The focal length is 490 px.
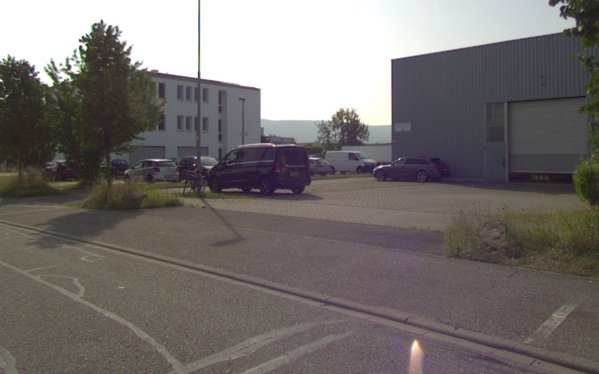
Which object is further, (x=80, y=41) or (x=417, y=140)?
(x=417, y=140)

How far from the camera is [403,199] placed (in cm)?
1707

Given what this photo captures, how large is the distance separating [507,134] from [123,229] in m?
22.5

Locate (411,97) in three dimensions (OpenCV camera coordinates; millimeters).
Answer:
(7315, -5655, 30969)

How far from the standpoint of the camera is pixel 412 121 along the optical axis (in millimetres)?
31029

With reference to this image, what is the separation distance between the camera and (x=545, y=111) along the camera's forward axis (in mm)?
25686

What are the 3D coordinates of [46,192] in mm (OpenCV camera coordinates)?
(-10871, 199, 21463)

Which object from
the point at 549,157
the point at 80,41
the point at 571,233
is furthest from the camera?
the point at 549,157

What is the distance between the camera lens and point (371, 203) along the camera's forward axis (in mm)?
15190

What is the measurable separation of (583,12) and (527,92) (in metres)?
22.2

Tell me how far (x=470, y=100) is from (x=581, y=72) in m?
6.06

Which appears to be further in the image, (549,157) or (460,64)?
(460,64)

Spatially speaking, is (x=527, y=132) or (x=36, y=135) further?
(x=527, y=132)

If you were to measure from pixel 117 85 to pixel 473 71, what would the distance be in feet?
67.6

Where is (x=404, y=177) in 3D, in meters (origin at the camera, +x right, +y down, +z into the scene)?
(6.24, -0.54, 28.65)

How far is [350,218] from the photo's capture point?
1115 centimetres

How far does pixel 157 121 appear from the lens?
25.3 m

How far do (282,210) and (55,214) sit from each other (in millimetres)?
6840

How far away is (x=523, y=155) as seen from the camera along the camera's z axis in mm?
26644

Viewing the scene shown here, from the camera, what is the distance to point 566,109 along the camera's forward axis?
2492 centimetres

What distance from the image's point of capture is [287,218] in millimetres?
11651

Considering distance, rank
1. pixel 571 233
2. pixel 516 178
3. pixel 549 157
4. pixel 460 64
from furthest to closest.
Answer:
pixel 516 178 > pixel 460 64 > pixel 549 157 > pixel 571 233

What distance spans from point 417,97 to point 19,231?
24.8 m
